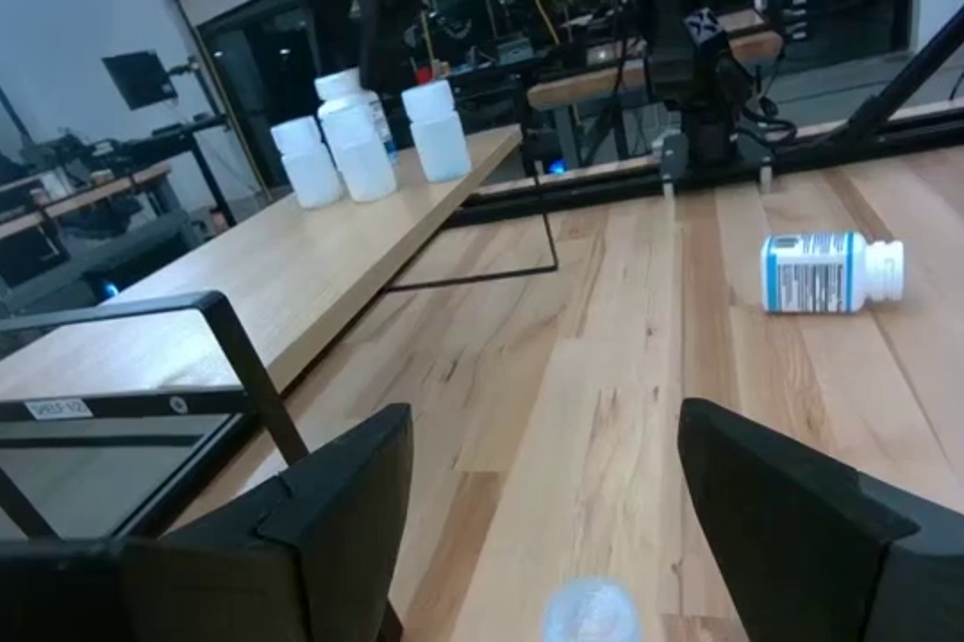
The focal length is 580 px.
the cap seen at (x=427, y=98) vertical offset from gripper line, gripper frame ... 6.7 cm up.
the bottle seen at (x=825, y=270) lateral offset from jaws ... 21.0 cm right.
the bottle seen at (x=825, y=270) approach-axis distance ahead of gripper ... 27.5 cm.
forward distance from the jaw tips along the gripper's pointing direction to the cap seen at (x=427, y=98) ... 30.3 cm.
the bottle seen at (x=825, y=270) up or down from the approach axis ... Down.
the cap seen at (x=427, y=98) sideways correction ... 5.2 cm left.
